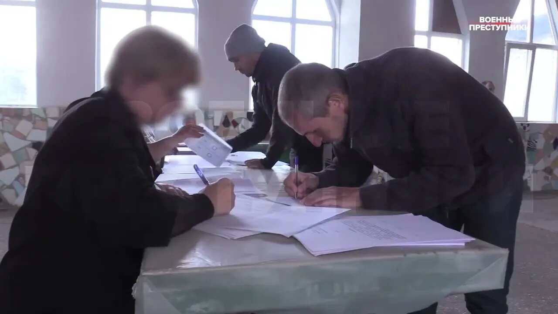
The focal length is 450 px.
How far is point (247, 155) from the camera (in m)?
2.480
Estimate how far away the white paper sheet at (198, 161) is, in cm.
216.6
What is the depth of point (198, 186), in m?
1.433
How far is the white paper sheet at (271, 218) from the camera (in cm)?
95.9
